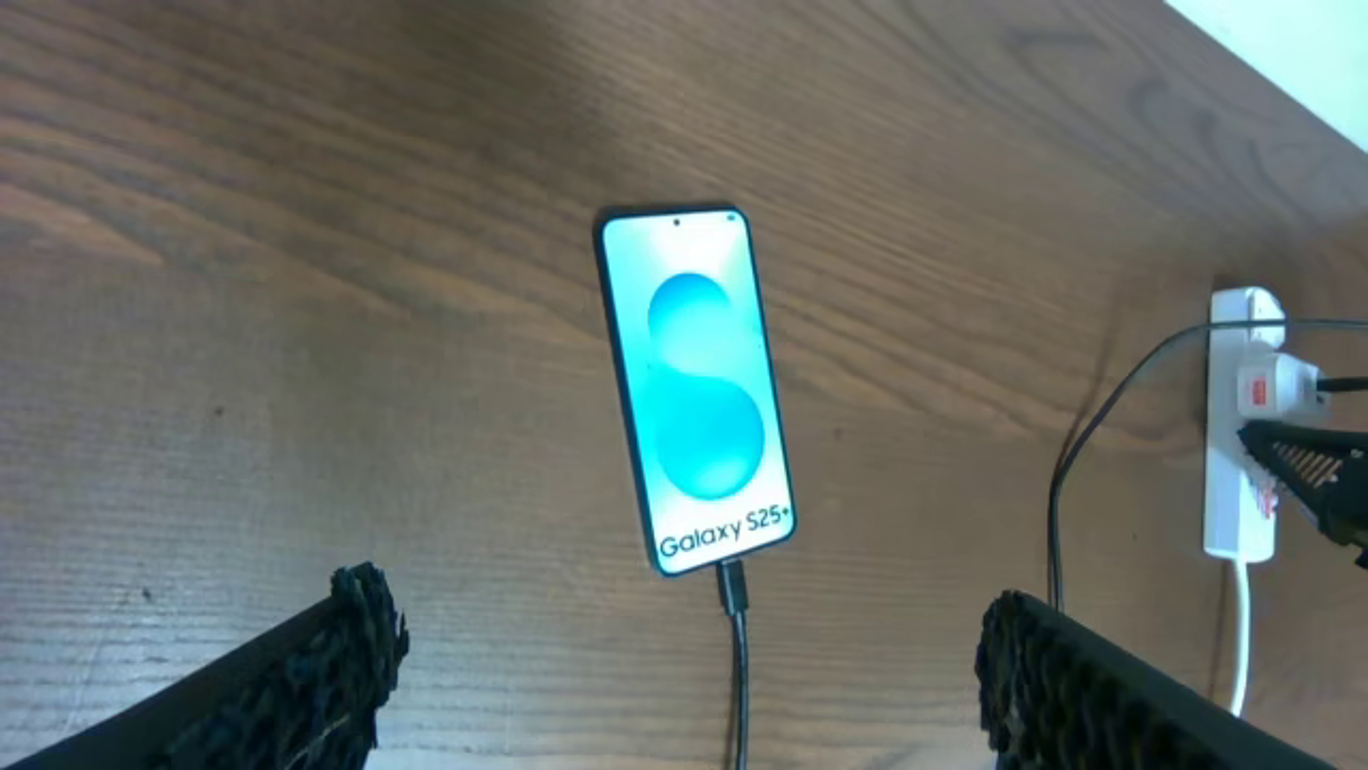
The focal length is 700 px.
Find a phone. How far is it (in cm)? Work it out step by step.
Pixel: (676, 257)
Edge pixels: (667, 207), (725, 560)
Size in pixels = √((725 − 667)² + (560 − 207)²) = 358 px
Actual size ≈ 15.9 cm
Distance from the camera = focal length × actual size / size in pixels = 700 × 15.9 / 358 = 31.1 cm
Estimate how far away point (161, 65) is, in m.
0.228
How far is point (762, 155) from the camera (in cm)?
34.1
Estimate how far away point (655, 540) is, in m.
0.298
